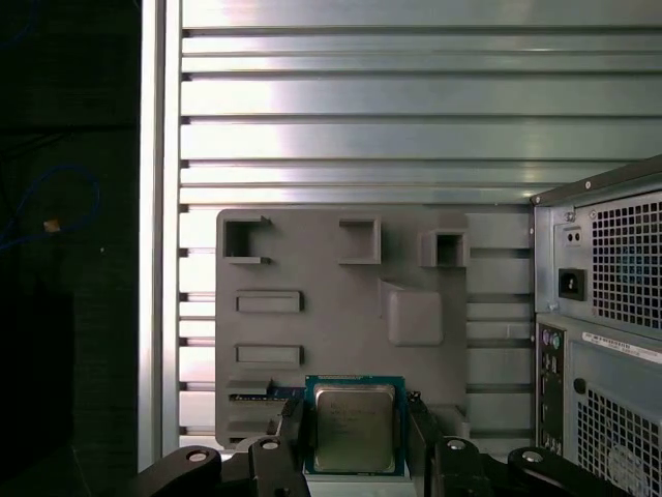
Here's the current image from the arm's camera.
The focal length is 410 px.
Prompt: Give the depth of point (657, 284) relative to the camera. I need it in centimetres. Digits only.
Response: 23.4

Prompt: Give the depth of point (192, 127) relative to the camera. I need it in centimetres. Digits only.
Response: 37.0

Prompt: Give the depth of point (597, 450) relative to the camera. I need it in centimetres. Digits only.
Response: 26.9

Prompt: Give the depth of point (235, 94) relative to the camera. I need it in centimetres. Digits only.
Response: 36.9

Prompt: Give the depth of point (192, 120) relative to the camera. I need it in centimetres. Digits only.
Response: 37.2

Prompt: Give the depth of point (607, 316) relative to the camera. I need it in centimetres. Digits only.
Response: 28.0

